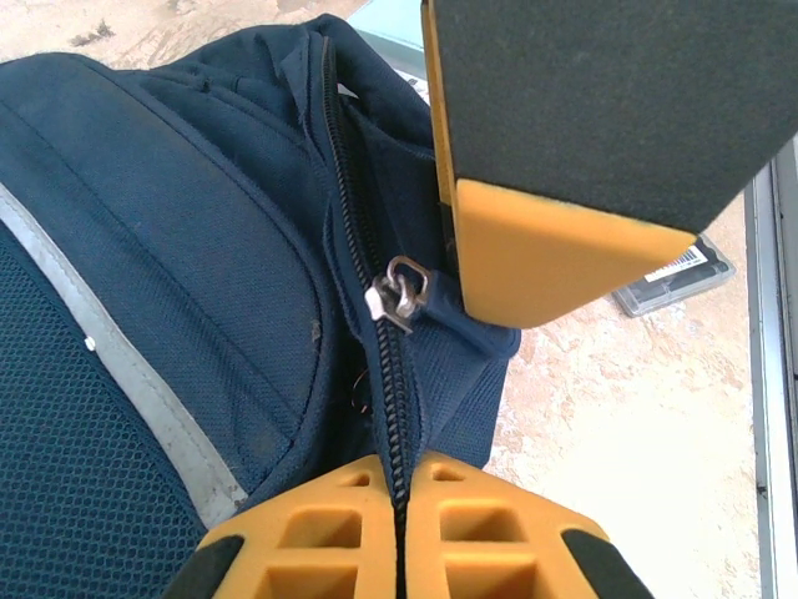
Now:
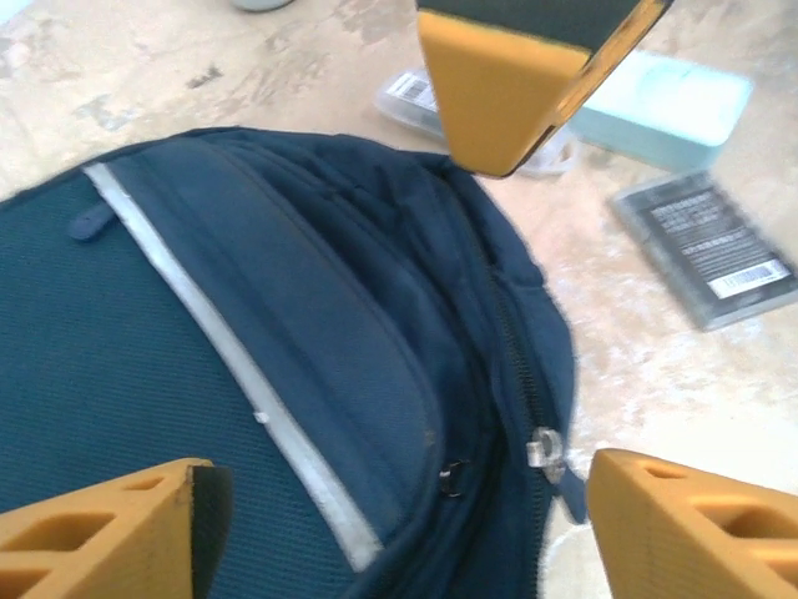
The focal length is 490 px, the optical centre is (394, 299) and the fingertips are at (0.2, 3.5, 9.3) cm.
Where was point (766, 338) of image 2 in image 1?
[689, 323]
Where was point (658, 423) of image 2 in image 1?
[587, 414]
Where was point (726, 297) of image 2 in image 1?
[653, 281]
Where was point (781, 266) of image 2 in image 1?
[704, 250]
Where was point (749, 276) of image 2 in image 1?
[675, 260]
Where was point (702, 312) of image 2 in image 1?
[630, 296]
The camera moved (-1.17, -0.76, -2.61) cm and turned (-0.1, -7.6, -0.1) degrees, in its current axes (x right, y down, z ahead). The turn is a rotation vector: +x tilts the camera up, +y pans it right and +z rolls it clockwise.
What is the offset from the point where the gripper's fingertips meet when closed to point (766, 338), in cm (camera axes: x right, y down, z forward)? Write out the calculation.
In image 1: (689, 323)
Lens distortion: small
Without the rotation = (689, 323) rotated by (0.1, 7.6, 0.1) degrees = (786, 325)
Shift in x = 786 − 766 = 20 px
Pixels from centre = 786 − 394 = 392 px
Depth = (focal length × move right − pixels from centre × move ahead) / shift = (490 × (-1.17) − 392 × (-2.61)) / 20 = (-573.3 − (-1023.12)) / 20 = 449.82 / 20 = 22.5 cm
Right of the camera ≈ 17.3 cm
Down from the camera ≈ 1.8 cm
Offset = (right, down, depth) − fingertips = (17.3, 1.8, 22.5) − (0.2, 3.5, 9.3) = (17.1, -1.7, 13.2) cm
Would closing now pinch that exact spot? no
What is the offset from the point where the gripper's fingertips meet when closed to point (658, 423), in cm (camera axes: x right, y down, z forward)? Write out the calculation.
In image 1: (587, 414)
Lens distortion: small
Without the rotation = (587, 414) rotated by (0.1, 7.6, 0.1) degrees = (666, 421)
Shift in x = 666 − 658 = 8 px, too small to triangulate
Estimated depth ≈ 21.5 cm
Right of the camera = (x − centre x) × depth / focal length = (658 − 394) × 21.5 / 490 = 11.6 cm
Down from the camera = (y − centre y) × depth / focal length = (423 − 299) × 21.5 / 490 = 5.4 cm
Offset = (right, down, depth) − fingertips = (11.6, 5.4, 21.5) − (0.2, 3.5, 9.3) = (11.4, 1.9, 12.2) cm
Would closing now pinch that exact spot? no
